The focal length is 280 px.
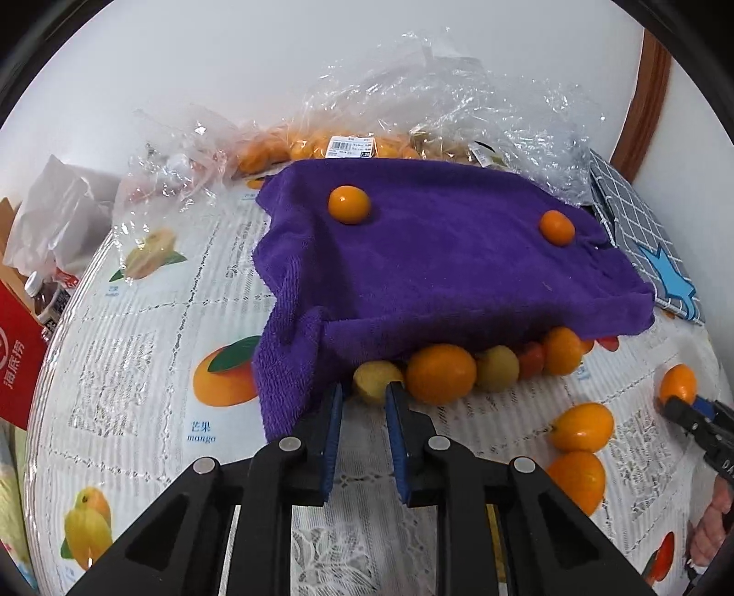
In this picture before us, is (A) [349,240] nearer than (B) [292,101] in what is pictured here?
Yes

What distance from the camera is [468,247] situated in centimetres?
22.2

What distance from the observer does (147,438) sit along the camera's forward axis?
0.11 m

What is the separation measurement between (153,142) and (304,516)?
1.252 ft

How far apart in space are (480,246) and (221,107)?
41.4 centimetres

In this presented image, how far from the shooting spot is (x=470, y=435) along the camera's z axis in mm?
132

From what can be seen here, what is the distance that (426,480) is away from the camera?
2.55 inches

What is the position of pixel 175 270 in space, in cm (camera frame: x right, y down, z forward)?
(-15.5, -3.9, 19.4)

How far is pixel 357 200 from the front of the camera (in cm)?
21.1

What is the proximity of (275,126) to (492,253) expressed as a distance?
33.5cm

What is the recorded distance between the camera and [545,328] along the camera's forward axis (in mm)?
145

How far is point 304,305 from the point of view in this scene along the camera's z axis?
123mm

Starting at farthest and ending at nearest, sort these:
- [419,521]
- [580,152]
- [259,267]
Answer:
[580,152] > [259,267] > [419,521]

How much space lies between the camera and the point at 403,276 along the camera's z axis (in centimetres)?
19.3

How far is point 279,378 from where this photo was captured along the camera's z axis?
10.2 cm

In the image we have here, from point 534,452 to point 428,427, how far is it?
0.315ft

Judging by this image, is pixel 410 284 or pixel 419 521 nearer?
pixel 419 521

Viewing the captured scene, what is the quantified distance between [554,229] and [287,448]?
0.29 m

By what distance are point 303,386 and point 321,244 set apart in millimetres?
116

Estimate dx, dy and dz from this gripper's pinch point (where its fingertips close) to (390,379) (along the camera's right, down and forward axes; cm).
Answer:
(1.3, -0.6, -0.2)

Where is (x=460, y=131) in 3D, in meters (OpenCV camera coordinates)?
(0.130, -0.248, 0.300)

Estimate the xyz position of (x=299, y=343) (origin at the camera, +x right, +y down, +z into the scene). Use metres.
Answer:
(-0.025, 0.010, 0.109)

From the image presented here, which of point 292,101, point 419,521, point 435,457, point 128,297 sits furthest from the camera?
point 292,101

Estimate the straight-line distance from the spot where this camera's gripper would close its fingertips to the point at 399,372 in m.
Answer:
0.02

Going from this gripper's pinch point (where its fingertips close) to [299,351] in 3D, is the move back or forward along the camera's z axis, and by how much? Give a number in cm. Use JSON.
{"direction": "back", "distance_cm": 2.3}

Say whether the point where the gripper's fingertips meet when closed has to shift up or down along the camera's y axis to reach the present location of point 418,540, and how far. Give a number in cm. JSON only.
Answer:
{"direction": "down", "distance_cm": 6.7}

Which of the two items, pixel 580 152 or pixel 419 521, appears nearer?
pixel 419 521
